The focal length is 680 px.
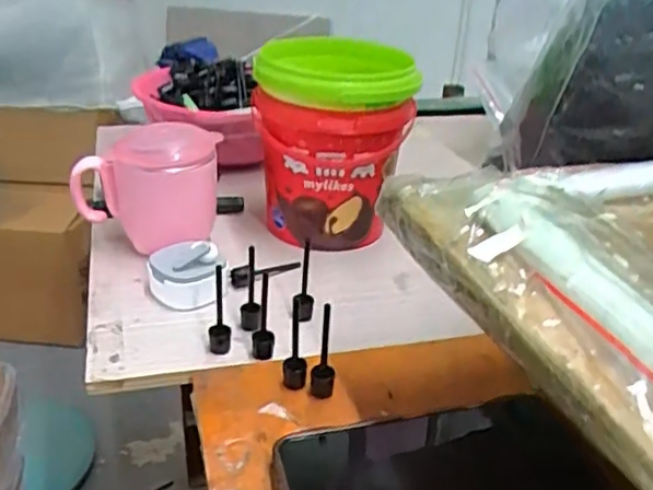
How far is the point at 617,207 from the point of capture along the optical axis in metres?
0.348

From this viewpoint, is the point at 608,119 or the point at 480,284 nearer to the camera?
the point at 480,284

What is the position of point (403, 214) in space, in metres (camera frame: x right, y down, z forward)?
(0.040, -0.016, 0.357)

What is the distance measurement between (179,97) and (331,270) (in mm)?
268

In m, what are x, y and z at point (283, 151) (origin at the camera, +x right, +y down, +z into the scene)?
(-0.035, -0.077, 0.565)

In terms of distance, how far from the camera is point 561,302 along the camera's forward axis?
261 mm

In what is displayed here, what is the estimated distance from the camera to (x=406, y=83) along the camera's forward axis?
0.529 meters

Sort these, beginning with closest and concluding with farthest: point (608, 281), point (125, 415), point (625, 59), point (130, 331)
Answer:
point (608, 281), point (625, 59), point (130, 331), point (125, 415)

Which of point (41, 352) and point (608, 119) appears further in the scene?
point (41, 352)

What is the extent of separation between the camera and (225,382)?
422 mm

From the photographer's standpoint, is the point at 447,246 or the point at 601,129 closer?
the point at 447,246

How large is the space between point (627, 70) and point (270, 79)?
0.841 feet

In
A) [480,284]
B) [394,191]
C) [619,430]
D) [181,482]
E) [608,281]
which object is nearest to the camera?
[619,430]

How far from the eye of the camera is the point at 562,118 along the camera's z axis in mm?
457

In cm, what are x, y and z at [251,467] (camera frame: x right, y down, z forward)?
(-4.0, 11.8, 36.4)

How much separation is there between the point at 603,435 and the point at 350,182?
0.351m

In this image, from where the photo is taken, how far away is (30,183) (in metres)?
1.511

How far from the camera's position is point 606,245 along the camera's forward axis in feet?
0.974

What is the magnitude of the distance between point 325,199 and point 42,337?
119.1 centimetres

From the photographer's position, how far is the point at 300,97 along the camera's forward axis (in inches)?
20.30

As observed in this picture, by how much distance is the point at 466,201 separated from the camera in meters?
0.337

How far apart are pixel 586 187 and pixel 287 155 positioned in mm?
273

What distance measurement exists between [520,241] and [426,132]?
585mm
